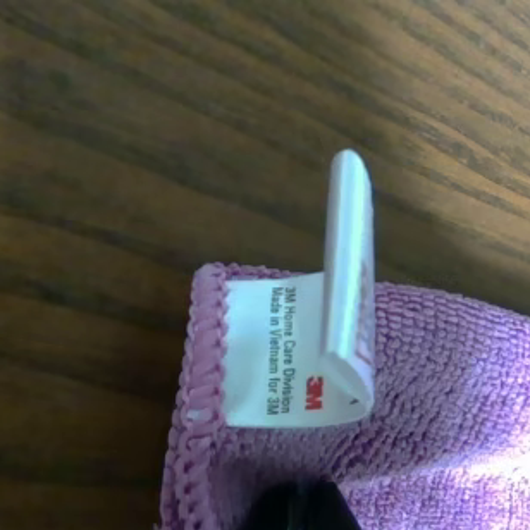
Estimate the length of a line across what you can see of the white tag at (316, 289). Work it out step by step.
Actual span ~ 2.2 cm
Opposite edges: (229, 289), (372, 289)
Apparent span = 372 - 229 = 143 px
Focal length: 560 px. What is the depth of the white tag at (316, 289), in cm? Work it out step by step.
Depth = focal length * actual span / apparent span = 560 * 2.2 / 143 = 8.6 cm
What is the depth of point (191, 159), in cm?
8.7
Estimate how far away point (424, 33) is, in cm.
10.8
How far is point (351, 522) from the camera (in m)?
0.076
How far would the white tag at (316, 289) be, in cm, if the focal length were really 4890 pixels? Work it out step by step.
Depth = focal length * actual span / apparent span = 4890 * 2.2 / 143 = 75.2 cm
